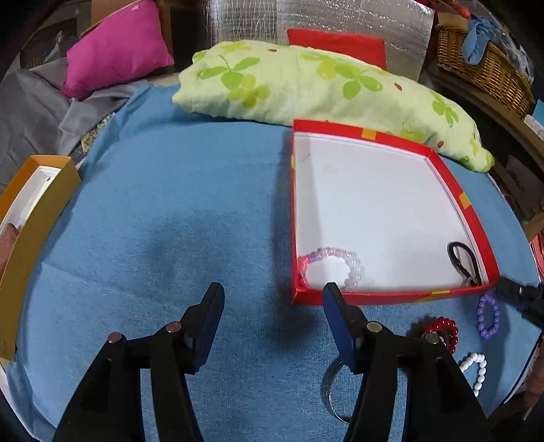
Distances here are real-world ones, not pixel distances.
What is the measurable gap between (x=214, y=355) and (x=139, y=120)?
1.517ft

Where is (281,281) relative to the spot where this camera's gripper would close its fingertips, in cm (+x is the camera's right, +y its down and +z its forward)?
(0.8, 0.4, 3.4)

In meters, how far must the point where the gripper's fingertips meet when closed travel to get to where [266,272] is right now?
0.039

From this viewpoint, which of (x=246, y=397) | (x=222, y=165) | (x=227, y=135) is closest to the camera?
(x=246, y=397)

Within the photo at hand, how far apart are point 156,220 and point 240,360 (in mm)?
162

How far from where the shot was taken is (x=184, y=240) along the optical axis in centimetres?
18.5

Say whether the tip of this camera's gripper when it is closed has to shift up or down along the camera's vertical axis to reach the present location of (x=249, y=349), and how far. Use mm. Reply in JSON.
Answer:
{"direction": "down", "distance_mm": 48}

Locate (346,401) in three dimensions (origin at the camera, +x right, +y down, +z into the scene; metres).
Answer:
(0.055, 0.124, 0.109)

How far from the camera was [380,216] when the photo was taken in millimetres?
204

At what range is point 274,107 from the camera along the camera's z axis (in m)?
0.297

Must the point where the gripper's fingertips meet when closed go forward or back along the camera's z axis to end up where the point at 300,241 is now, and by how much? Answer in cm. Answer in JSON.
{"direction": "forward", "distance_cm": 5.3}

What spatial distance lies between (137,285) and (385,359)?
0.189 meters

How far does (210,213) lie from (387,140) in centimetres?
30.3

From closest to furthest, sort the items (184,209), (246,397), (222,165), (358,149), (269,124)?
(246,397)
(184,209)
(222,165)
(358,149)
(269,124)

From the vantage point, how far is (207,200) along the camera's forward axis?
0.215 metres

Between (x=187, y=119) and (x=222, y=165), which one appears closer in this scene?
(x=222, y=165)

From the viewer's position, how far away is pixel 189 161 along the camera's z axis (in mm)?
261

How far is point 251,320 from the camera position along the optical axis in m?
0.146

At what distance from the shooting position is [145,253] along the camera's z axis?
0.573ft

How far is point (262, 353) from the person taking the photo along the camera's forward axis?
0.131 meters

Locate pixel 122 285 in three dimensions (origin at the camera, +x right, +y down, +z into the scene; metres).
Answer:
(-0.139, 0.049, 0.153)

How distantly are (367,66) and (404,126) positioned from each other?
146 millimetres

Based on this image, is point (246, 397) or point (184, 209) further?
point (184, 209)

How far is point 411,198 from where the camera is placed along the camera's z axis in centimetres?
22.5

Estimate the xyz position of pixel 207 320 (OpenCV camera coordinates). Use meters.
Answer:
(-0.029, 0.039, 0.084)

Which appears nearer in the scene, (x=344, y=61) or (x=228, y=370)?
(x=228, y=370)

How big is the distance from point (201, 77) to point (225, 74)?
4.5cm
